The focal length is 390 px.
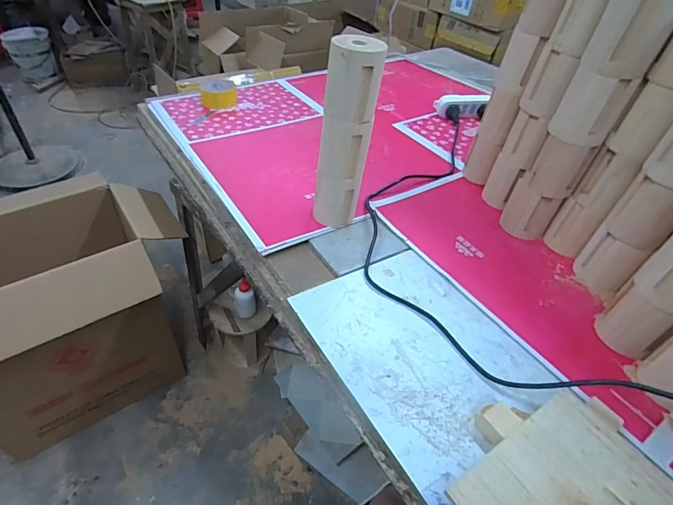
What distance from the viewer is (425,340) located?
0.563 m

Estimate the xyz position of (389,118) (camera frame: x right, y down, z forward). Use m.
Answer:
(0.140, -0.362, 1.064)

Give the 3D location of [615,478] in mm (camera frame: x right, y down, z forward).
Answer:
(284, 232, 424)

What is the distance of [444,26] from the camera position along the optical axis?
8.180 ft

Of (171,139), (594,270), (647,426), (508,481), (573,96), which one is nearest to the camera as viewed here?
(508,481)

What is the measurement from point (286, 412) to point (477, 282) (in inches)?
26.66

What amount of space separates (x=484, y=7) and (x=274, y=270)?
2312 millimetres

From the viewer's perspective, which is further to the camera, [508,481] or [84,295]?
[84,295]

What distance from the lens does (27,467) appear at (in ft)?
3.112

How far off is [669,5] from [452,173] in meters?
0.434

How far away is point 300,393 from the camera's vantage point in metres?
1.092

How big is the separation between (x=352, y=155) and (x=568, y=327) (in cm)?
41.6

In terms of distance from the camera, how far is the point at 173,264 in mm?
1509

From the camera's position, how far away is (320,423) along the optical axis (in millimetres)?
1032

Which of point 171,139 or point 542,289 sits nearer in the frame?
point 542,289

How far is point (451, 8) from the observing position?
2410mm

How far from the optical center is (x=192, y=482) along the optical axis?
38.77 inches

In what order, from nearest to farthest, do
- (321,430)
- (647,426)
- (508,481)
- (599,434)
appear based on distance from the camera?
1. (508,481)
2. (599,434)
3. (647,426)
4. (321,430)

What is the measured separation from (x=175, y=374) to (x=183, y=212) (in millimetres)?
555

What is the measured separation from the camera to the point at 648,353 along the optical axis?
55.9 centimetres

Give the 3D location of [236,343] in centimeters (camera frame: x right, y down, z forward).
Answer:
(-33.5, 30.1, 126.9)

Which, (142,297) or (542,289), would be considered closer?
(542,289)

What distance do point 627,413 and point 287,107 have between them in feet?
3.195
